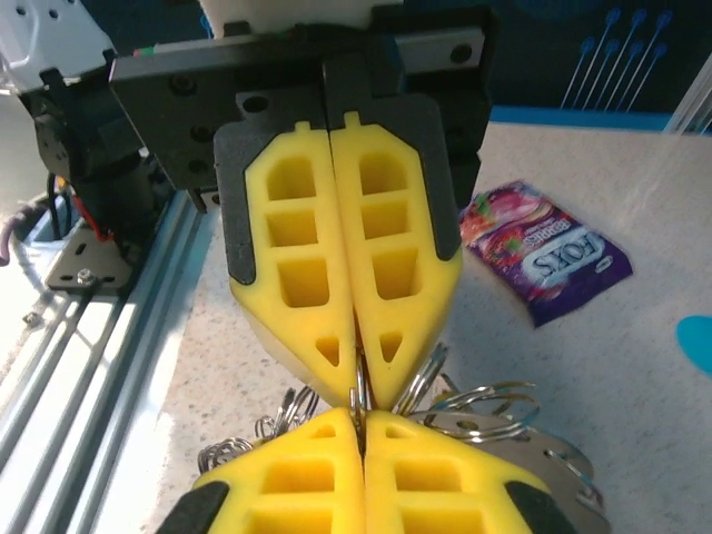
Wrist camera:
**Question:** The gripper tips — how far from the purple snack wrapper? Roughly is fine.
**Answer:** My estimate: 14 in.

